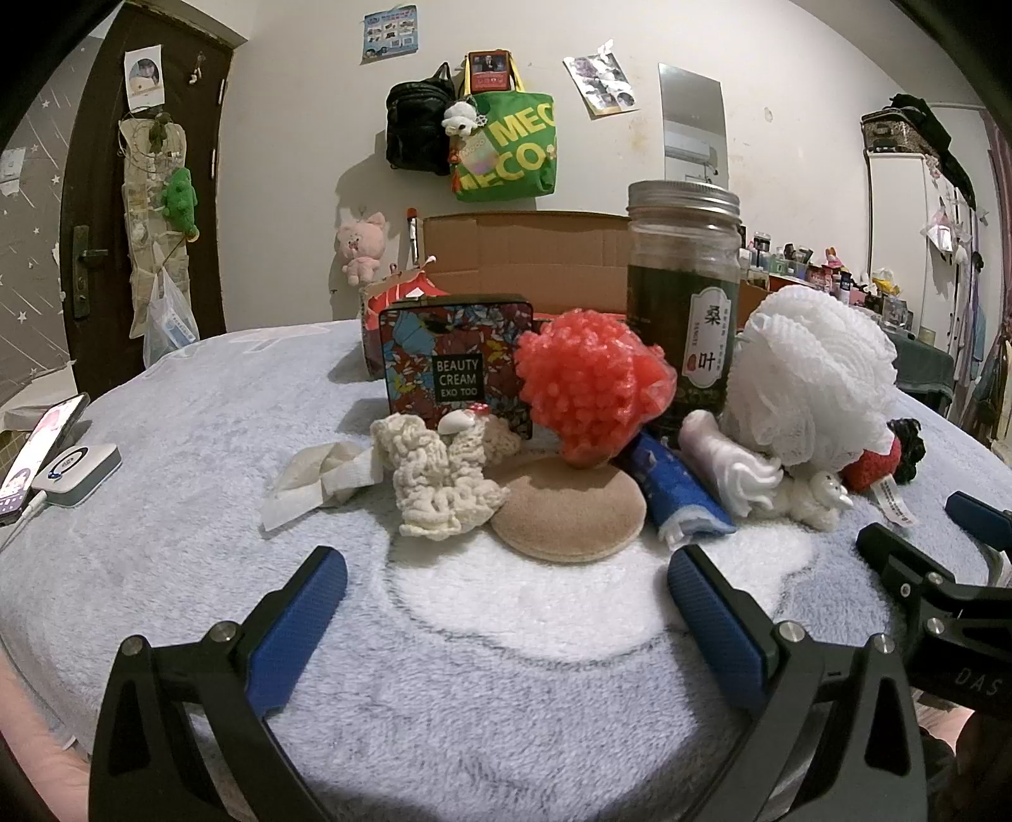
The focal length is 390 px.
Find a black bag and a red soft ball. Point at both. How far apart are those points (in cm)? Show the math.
Black bag: at (416, 138), depth ≈ 88.5 cm
Red soft ball: at (595, 384), depth ≈ 11.5 cm
Difference in the image plane ≈ 93.5 cm
Depth difference = 88.5 − 11.5 = 77.0 cm
Total distance = √(difference in the image plane² + depth difference²) = √(93.5² + 77.0²) = 121.1 cm
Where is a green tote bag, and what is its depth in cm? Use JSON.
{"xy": [507, 161], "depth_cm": 92.8}
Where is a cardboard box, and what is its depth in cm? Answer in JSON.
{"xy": [567, 261], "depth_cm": 46.2}
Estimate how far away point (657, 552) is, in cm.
11.5
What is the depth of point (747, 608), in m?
0.069
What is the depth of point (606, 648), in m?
0.084
